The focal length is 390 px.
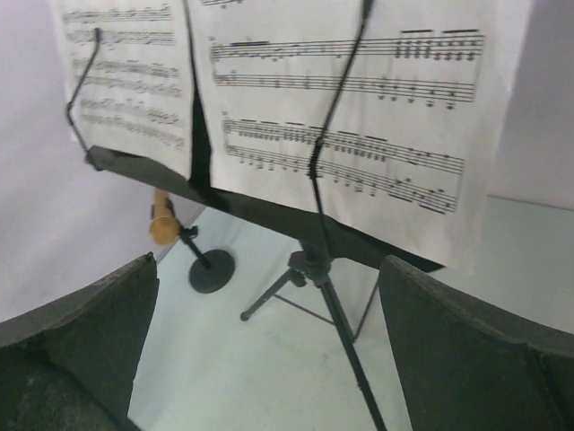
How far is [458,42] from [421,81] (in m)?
0.02

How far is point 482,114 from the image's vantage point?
0.17 metres

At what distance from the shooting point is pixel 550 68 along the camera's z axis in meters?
0.57

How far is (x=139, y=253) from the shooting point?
1.00m

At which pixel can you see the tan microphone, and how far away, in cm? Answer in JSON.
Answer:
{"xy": [162, 220], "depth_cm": 64.1}

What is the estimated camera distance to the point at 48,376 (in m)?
0.07

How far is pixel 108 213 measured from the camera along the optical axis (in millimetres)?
903

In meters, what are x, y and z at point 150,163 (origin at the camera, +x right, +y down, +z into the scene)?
(-0.133, -0.050, 0.371)

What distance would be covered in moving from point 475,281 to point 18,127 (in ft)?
2.91

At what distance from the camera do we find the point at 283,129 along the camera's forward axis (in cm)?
26.0

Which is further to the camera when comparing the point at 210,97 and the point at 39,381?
the point at 210,97

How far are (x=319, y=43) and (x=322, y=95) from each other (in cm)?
2.9

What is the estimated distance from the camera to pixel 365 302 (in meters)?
0.72

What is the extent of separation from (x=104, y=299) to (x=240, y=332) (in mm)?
691

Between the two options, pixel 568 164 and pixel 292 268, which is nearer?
pixel 292 268

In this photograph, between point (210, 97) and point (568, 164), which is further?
point (568, 164)

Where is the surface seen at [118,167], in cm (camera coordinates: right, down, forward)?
(-16.7, -4.8, 37.7)

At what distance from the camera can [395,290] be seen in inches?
5.04
